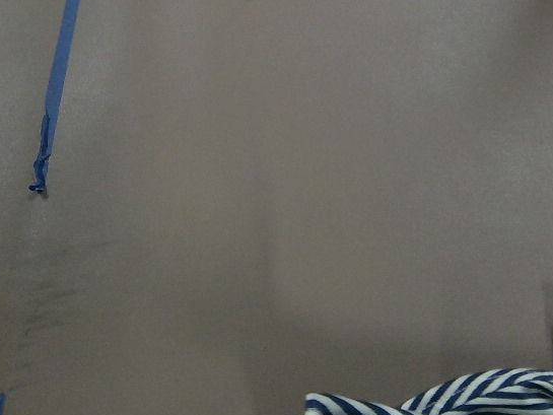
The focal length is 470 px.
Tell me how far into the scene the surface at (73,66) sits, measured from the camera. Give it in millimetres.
301 millimetres.
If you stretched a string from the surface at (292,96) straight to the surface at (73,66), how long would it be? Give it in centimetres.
14.3 centimetres.
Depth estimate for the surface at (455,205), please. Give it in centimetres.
26.3 centimetres.
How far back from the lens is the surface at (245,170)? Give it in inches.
10.8 inches.
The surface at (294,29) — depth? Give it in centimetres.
30.4 centimetres.
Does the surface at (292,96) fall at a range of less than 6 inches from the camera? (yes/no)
No.
